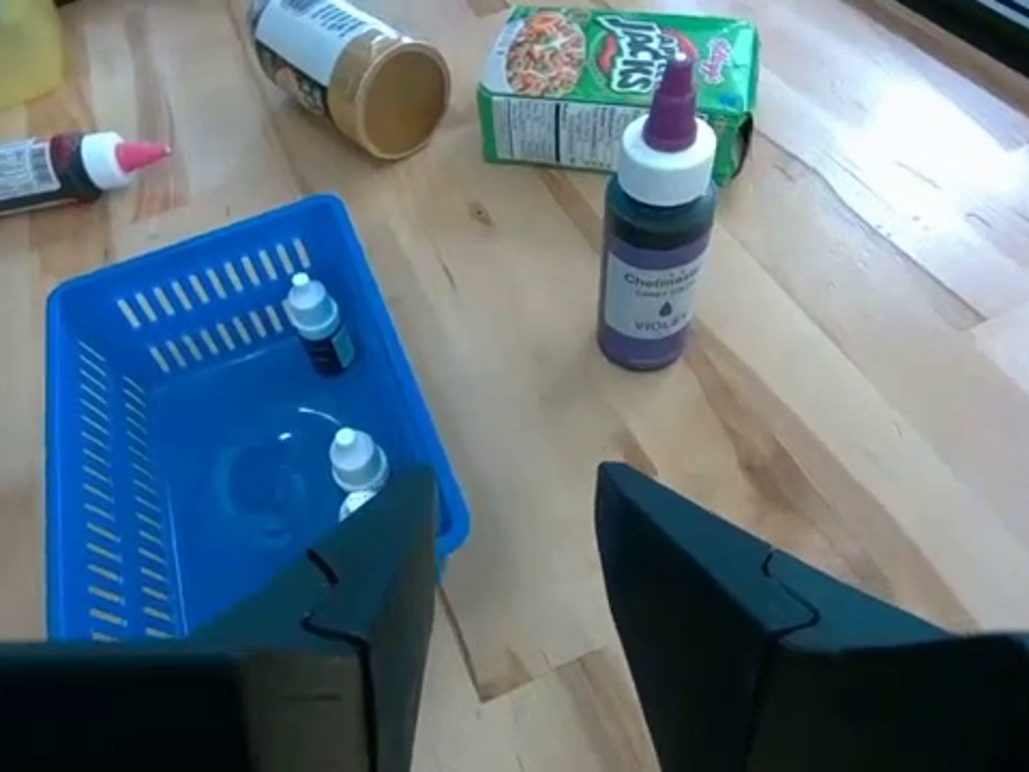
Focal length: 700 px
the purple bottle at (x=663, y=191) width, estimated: 32 mm
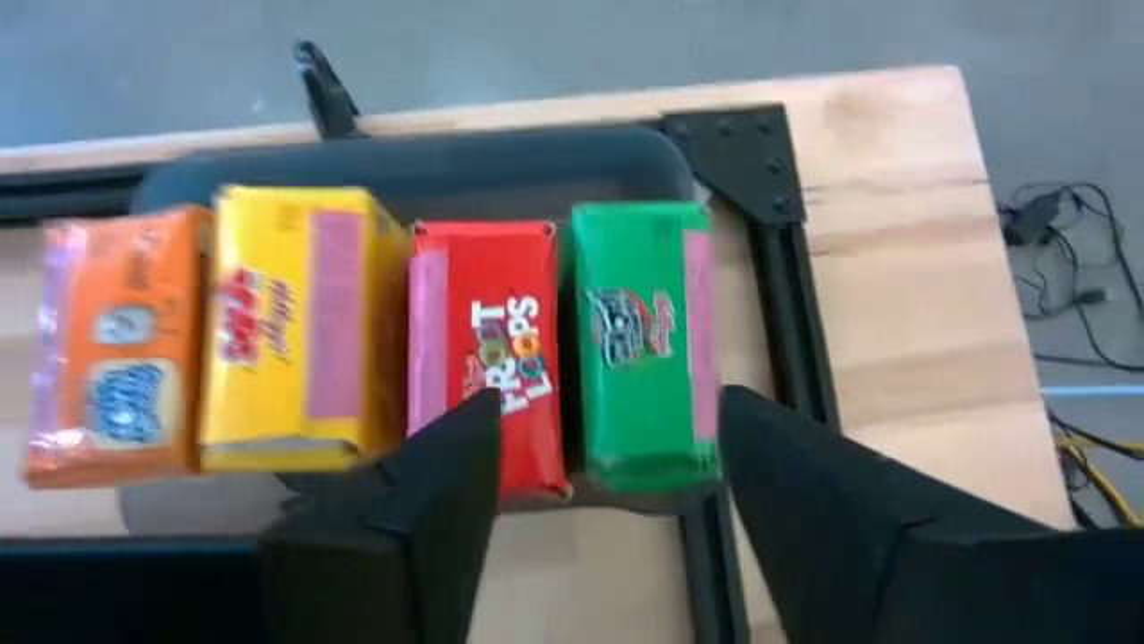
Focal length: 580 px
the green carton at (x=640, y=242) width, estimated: 35 mm
